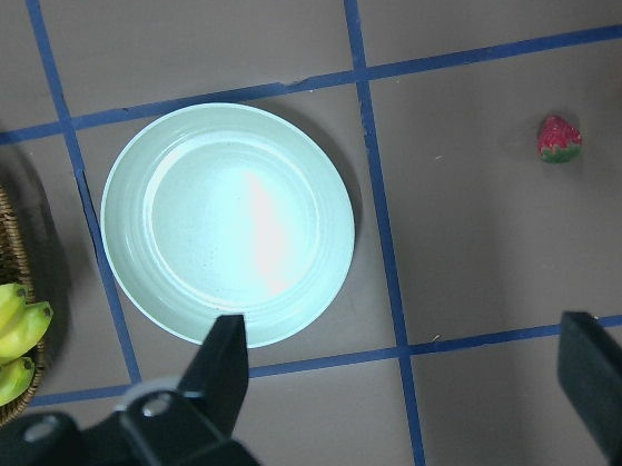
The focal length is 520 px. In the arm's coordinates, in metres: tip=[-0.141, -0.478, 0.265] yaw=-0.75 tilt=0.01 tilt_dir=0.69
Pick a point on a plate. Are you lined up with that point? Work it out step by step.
Plate: at (228, 215)
Spot straight below the gripper: (386, 181)
Error right in the picture ≈ -0.129 m
Error up in the picture ≈ -0.026 m
Picture right, in the arm's axes = (cos(yaw), sin(yaw)) = (cos(-0.75), sin(-0.75)) = (0.732, -0.682)
Picture up, in the arm's axes = (-sin(yaw), cos(yaw)) = (0.682, 0.732)
Move = error right * picture right + error up * picture up = -0.129 * (0.732, -0.682) + (-0.026) * (0.682, 0.732) = (-0.112, 0.069) m
New position = tip + move = (-0.141, -0.478) + (-0.112, 0.069) = (-0.253, -0.409) m
Distance to move = sqrt((-0.112)^2 + 0.069^2) = 0.132 m
Lined up (within 0.02 m)? 0.132 >= 0.02, so no
